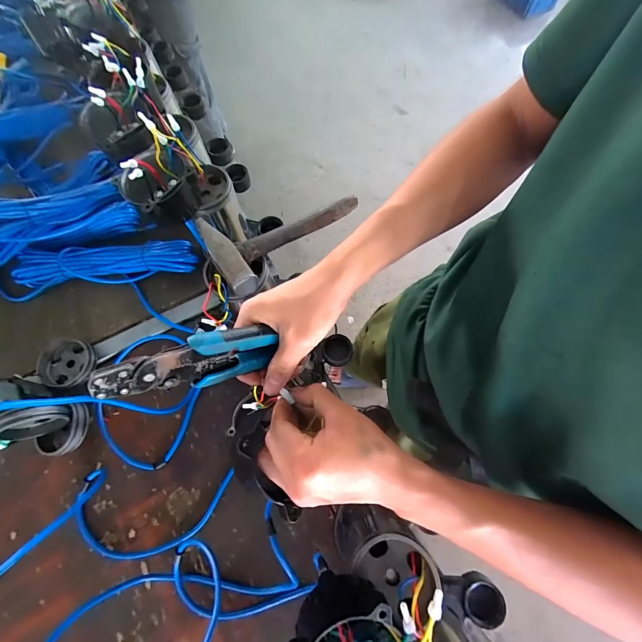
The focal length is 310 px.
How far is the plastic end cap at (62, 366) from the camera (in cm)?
55.3
